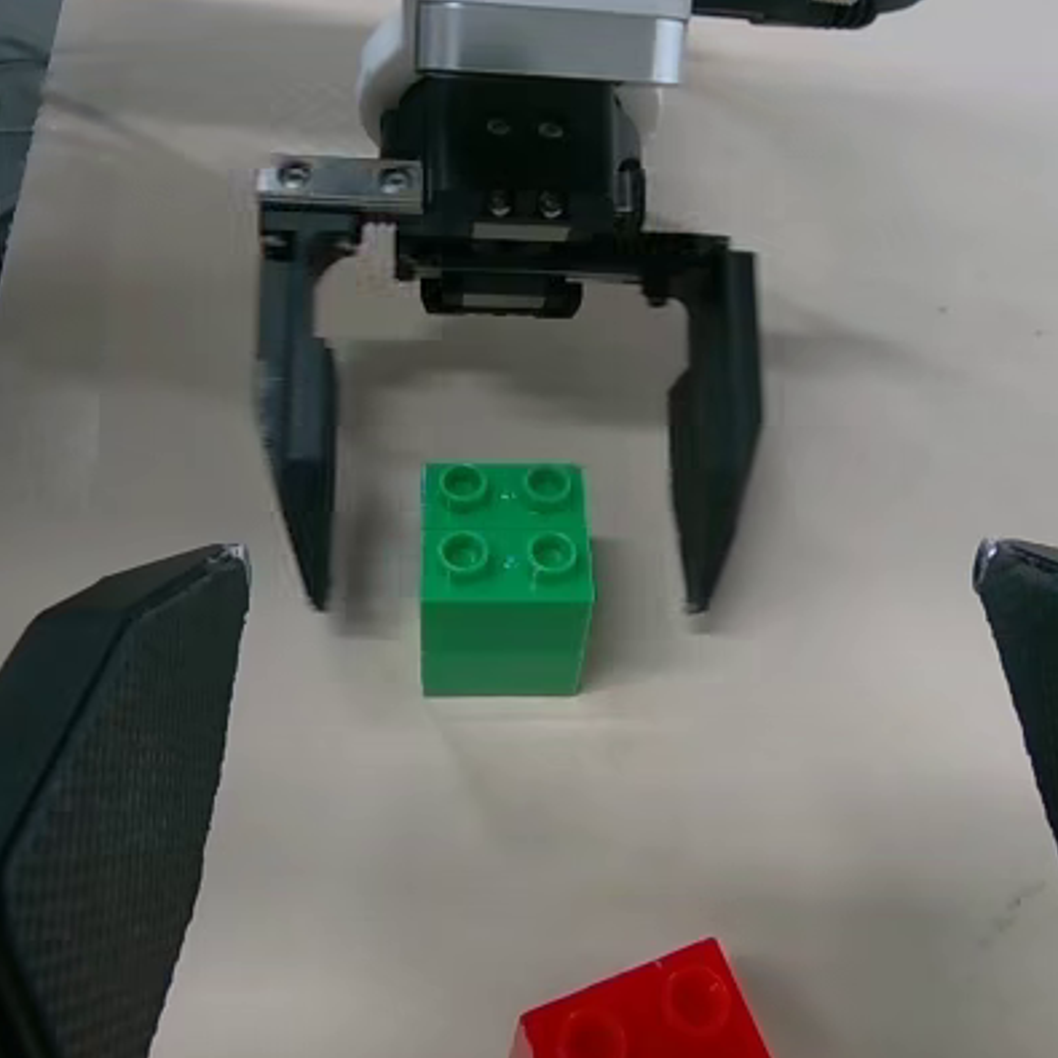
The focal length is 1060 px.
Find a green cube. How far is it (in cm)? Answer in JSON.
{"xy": [507, 574], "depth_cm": 18.6}
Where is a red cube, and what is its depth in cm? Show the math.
Pixel: (662, 1048)
Opposite edges: (518, 1024), (756, 1024)
Size in pixels = 756 − 518 = 238 px
Actual size ≈ 3.2 cm
Distance from the camera = focal length × actual size ÷ size in pixels = 1060 × 3.2 ÷ 238 = 14.3 cm
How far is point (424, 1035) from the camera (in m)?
0.168
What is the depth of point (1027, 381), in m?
0.269
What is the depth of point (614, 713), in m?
0.206
